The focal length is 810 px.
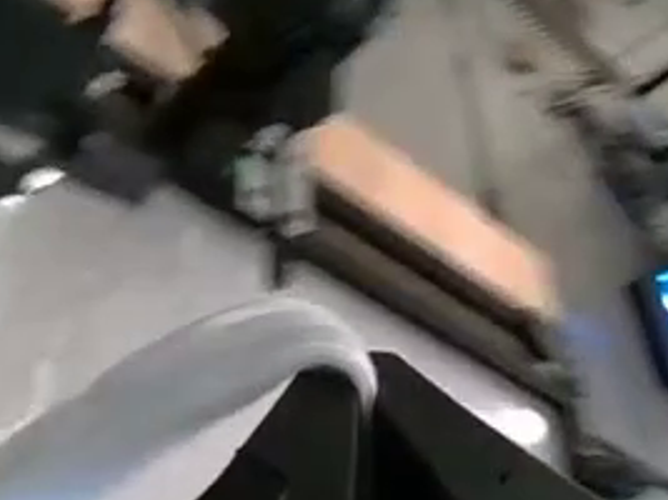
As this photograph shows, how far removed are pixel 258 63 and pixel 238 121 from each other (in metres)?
0.040

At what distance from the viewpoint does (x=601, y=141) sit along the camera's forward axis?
3858 millimetres

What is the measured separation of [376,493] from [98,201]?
0.374 m

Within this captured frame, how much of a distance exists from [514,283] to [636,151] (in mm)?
3321

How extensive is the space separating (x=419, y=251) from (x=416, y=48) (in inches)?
102.16

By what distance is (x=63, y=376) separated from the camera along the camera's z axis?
35.9 cm

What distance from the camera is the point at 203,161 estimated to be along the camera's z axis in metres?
0.478

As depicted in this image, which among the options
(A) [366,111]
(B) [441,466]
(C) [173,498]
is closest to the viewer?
(B) [441,466]

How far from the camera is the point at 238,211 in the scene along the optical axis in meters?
0.503

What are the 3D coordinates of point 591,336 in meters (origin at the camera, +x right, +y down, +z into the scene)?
(0.837, 0.284, 2.741)

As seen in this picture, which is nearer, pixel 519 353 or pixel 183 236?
pixel 183 236

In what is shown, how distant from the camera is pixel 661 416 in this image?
2.763 meters

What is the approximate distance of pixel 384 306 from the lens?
56.7cm

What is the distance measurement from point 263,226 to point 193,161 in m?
0.064

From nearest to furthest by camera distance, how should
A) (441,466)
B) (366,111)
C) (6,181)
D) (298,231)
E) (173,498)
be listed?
(441,466), (6,181), (173,498), (298,231), (366,111)

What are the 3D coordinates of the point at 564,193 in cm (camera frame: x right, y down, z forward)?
(88.5, -21.8, 324.9)

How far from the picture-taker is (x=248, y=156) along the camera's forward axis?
49.4 cm

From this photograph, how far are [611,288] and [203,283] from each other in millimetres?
2818

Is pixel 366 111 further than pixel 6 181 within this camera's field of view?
Yes

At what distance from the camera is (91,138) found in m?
0.285

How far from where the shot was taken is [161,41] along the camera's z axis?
0.524m

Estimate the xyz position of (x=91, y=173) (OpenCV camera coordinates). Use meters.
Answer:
(-0.089, -0.028, 0.292)
